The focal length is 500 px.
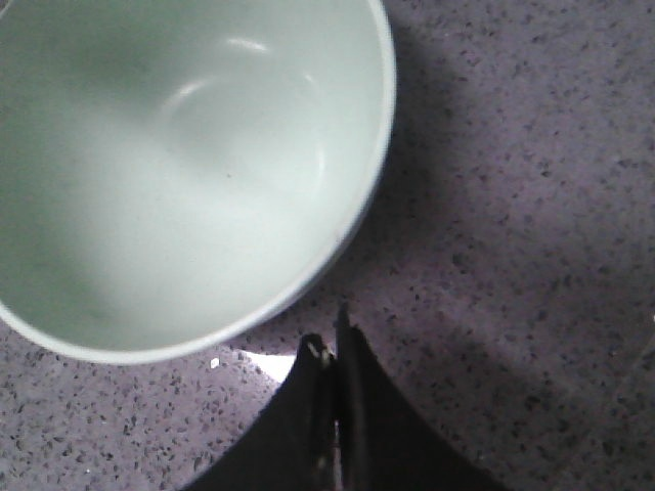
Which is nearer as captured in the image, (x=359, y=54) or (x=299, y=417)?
(x=299, y=417)

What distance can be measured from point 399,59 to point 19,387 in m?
0.186

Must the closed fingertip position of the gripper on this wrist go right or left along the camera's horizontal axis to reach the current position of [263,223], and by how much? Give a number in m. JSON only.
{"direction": "left", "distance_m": 0.024}

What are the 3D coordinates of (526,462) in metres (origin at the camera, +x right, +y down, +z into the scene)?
(0.058, 0.066, 0.145)

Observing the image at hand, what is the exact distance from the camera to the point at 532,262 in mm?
157

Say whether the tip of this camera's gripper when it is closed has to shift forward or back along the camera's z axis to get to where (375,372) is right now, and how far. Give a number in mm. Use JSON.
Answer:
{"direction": "back", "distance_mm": 24}

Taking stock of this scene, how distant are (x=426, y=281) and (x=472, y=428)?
0.045 m

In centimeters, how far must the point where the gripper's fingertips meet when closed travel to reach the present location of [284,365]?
5.6

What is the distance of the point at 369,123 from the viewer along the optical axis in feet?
0.442

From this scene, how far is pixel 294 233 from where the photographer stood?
6.81 inches

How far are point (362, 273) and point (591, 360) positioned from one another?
0.072m

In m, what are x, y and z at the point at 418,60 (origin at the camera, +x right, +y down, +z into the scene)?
(0.034, -0.062, 0.183)

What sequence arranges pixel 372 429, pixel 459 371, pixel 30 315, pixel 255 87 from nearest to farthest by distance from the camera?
pixel 372 429 < pixel 30 315 < pixel 459 371 < pixel 255 87

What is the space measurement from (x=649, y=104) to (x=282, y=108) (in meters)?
0.119

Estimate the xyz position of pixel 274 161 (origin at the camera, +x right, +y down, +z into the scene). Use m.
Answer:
(-0.018, -0.026, 0.182)

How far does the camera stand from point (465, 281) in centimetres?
16.1

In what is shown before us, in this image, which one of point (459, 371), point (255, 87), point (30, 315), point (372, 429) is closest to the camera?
point (372, 429)

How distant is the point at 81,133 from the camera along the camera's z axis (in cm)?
17.6

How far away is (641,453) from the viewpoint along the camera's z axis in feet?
0.457

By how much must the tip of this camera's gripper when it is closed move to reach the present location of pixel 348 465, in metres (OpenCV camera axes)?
(0.001, 0.008, -0.029)

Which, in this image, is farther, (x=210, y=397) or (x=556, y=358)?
(x=210, y=397)

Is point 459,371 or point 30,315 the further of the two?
point 459,371

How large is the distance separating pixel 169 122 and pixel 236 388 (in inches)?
3.96

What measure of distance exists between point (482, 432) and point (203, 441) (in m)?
0.090

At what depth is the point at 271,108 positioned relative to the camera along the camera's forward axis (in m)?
0.181

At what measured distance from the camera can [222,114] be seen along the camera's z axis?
0.616 feet

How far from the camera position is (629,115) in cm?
16.1
